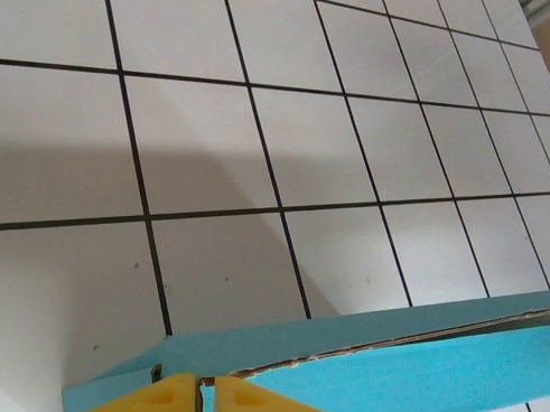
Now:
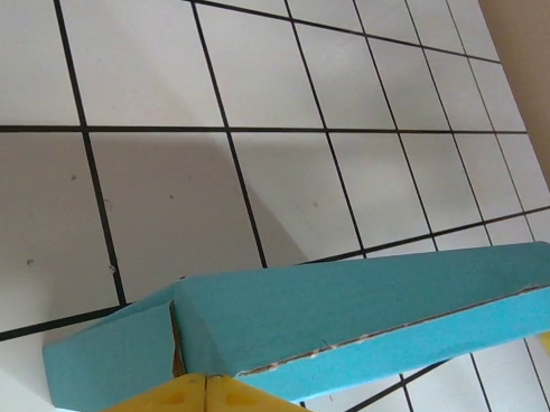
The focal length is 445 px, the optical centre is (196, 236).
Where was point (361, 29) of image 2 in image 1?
[415, 97]
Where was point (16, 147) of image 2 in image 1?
[86, 238]
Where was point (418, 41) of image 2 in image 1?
[476, 104]
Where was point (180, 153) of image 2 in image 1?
[236, 236]
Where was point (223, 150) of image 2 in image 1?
[276, 231]
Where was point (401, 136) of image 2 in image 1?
[458, 203]
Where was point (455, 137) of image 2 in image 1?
[517, 200]
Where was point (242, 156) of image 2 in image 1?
[295, 235]
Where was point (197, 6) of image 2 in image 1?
[253, 90]
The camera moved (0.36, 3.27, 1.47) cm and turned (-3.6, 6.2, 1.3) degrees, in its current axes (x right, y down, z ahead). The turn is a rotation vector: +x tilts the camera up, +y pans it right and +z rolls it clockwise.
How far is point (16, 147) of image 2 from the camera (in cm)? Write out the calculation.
Match in image 1: (86, 238)
Lens distortion: small
Corrected for the turn = (86, 238) rotated by (3.6, -6.2, -1.3) degrees = (33, 213)
Disparity in y = 213 - 147 = 66 px
Pixels from centre = 213 - 236 = -23 px
Depth = (focal length * move down - pixels from centre * move ahead) / disparity = (445 * 3.27 - (-23) * 1.47) / 66 = (1455.15 - (-33.81)) / 66 = 1488.96 / 66 = 22.6 cm
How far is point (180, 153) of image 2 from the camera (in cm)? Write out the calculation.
Match in image 1: (236, 236)
Lens distortion: small
Corrected for the turn = (236, 236) rotated by (3.6, -6.2, -1.3) degrees = (187, 208)
Disparity in y = 208 - 153 = 55 px
Pixels from centre = 208 - 236 = -28 px
Depth = (focal length * move down - pixels from centre * move ahead) / disparity = (445 * 3.27 - (-28) * 1.47) / 55 = (1455.15 - (-41.16)) / 55 = 1496.31 / 55 = 27.2 cm
